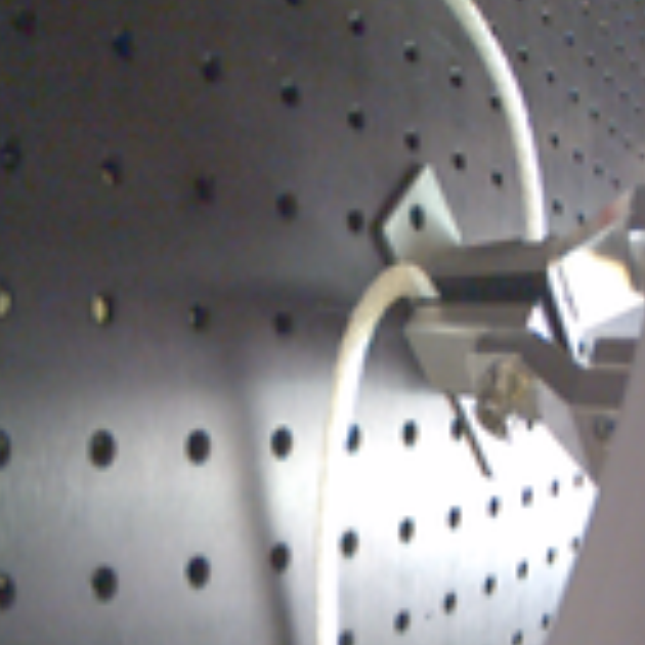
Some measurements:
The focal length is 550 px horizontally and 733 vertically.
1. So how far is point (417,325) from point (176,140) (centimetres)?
Somewhere around 8.0 cm.
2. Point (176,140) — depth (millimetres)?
The camera is 130 mm from point (176,140).
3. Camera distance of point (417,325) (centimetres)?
It's 16.1 cm away.
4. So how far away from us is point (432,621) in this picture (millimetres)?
It's roughly 179 mm from the lens.
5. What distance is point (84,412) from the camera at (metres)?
It's roughly 0.115 m from the lens.
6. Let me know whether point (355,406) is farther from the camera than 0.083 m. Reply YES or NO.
YES
